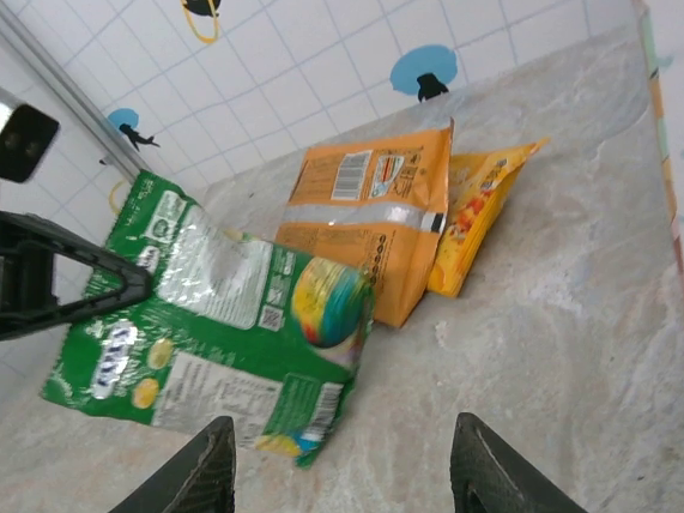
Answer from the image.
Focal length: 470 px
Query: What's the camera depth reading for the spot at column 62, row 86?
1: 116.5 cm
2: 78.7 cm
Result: 2
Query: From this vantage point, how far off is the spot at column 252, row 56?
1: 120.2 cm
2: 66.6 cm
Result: 2
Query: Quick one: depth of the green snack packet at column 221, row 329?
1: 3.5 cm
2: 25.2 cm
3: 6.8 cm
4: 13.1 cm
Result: 2
